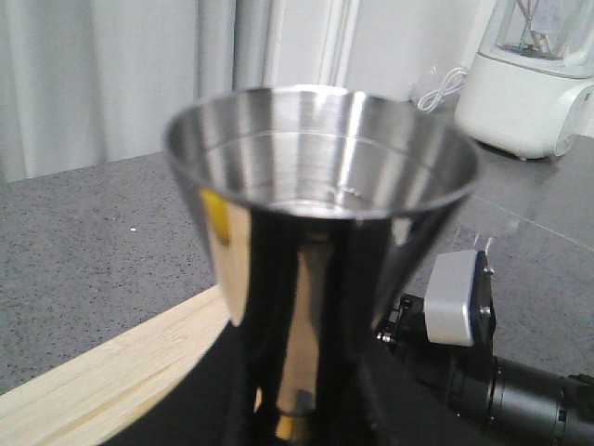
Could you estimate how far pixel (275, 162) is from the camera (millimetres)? Pixel (275, 162) sits about 108 millimetres away.
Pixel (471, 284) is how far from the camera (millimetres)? Roughly 247 millimetres.
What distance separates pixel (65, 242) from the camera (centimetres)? Roughly 46.6 centimetres.
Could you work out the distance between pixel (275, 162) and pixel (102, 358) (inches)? 11.2 inches or so.
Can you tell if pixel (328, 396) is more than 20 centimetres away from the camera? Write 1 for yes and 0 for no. 0
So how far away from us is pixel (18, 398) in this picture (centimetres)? It's roughly 29.3 centimetres from the lens.
